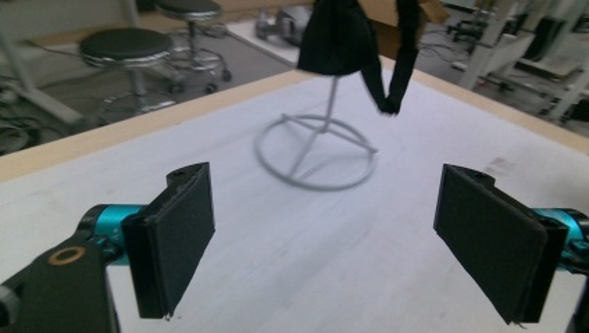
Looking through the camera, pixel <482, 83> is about 2306 mm away.
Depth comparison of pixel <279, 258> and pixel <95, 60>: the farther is pixel <95, 60>.
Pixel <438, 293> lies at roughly 227 mm from the camera.
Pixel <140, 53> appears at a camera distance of 1028 mm.
